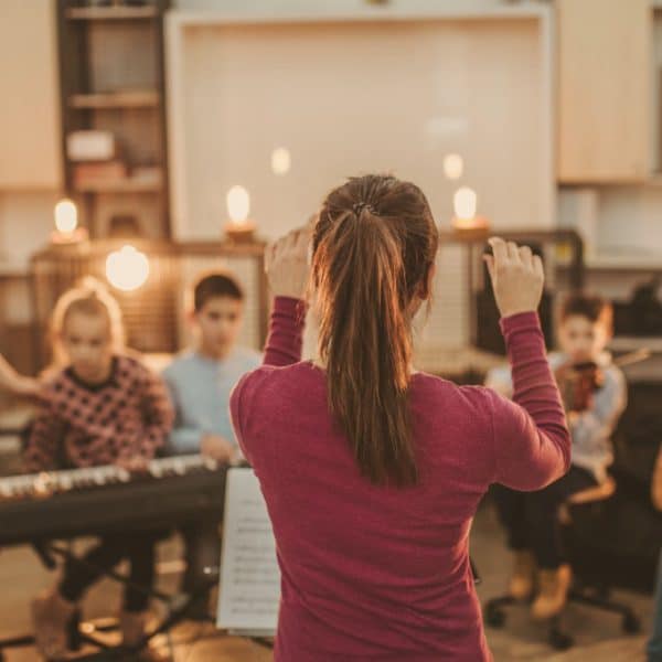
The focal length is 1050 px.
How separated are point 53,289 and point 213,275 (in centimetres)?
135

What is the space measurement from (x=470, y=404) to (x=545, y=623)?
2146 mm

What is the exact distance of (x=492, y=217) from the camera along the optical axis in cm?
483

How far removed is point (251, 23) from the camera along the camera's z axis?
4.74 m

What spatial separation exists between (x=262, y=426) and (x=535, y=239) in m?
3.03

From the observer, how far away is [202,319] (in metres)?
2.96

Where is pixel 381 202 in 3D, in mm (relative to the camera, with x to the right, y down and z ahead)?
(51, -131, 1067)

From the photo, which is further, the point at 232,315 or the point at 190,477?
the point at 232,315

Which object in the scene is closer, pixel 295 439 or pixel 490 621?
pixel 295 439

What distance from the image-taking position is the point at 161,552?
3664 millimetres

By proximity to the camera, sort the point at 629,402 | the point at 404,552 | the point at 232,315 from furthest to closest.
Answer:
the point at 629,402, the point at 232,315, the point at 404,552

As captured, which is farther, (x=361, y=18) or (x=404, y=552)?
(x=361, y=18)

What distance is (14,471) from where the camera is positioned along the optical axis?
3855 millimetres

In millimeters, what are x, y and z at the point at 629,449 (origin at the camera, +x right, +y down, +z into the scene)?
(984, 391, 3457)

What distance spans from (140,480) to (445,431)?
57.8 inches

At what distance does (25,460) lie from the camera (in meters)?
2.71

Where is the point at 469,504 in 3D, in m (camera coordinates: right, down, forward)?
(0.15, 0.18, 1.10)

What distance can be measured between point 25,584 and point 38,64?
7.81 feet

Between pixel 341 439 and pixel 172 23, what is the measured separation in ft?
12.7

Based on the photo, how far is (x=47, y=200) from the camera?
5.06 metres

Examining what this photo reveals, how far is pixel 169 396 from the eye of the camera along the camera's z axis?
3.00 m

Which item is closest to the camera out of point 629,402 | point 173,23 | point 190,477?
point 190,477

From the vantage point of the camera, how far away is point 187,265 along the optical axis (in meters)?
4.66
